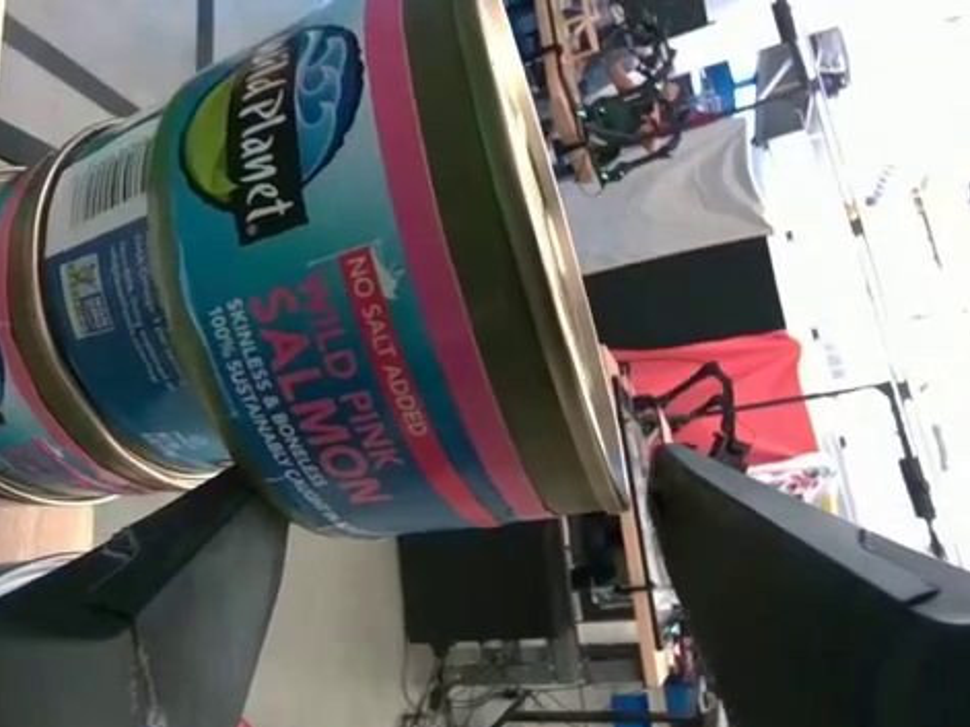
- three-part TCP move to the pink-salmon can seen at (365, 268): left 1.7 cm, up 3.7 cm and back 1.3 cm
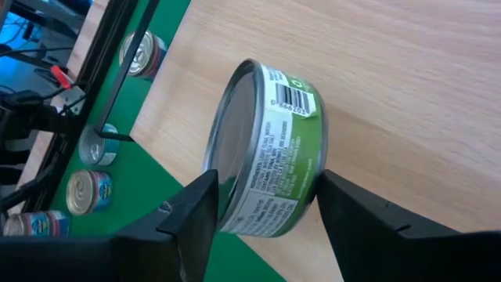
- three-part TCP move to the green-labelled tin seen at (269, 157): left 0.3 cm, up 1.7 cm and back 1.0 cm
